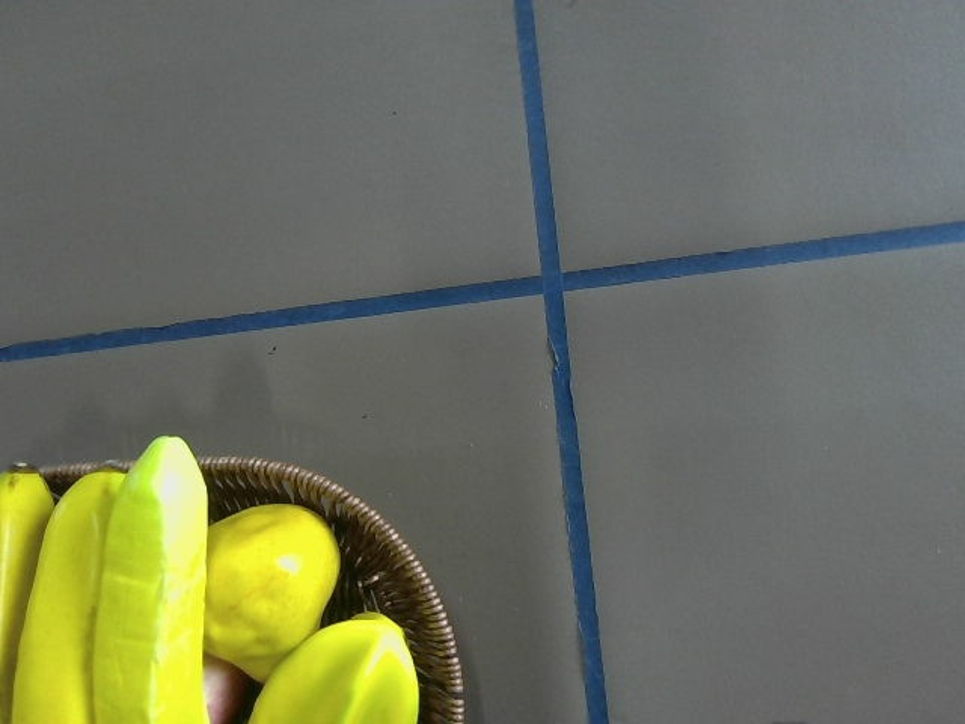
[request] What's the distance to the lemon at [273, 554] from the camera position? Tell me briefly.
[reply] The camera is separated from the lemon at [273, 554] by 12.1 inches.
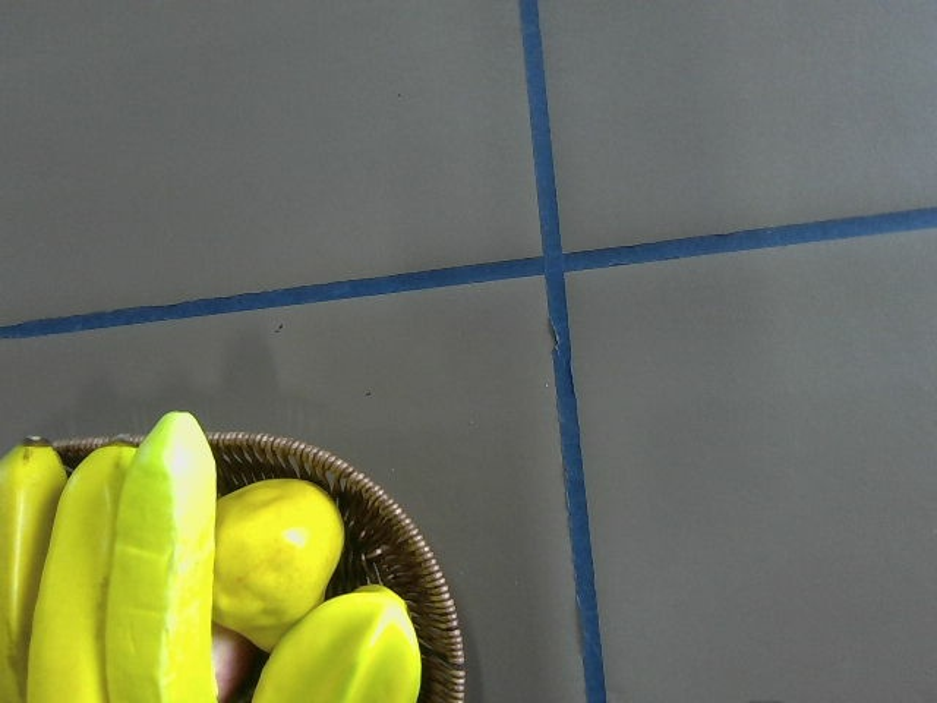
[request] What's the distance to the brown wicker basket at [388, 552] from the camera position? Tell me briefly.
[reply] The camera is separated from the brown wicker basket at [388, 552] by 13.9 inches.
